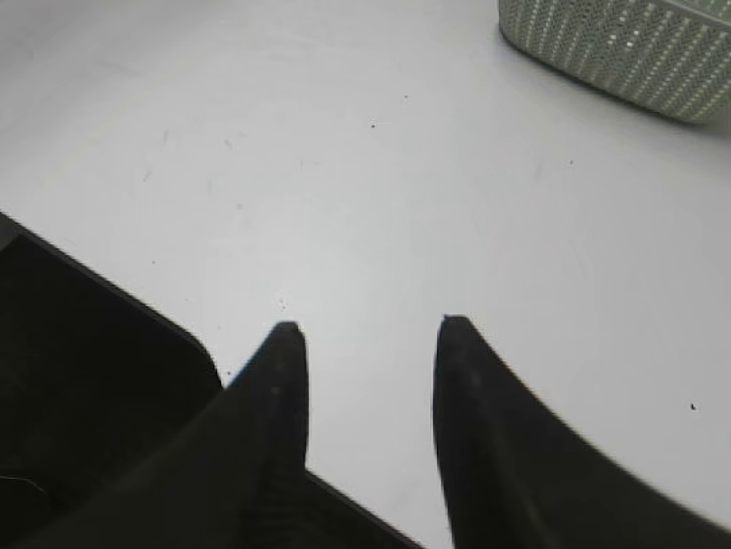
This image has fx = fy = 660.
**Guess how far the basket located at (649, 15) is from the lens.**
The basket located at (649, 15) lies at roughly 0.377 m from the camera.

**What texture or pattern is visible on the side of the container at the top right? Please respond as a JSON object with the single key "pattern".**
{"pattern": "rows of small holes"}

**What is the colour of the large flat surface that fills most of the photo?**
White

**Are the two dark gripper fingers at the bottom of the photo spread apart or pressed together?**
Spread apart

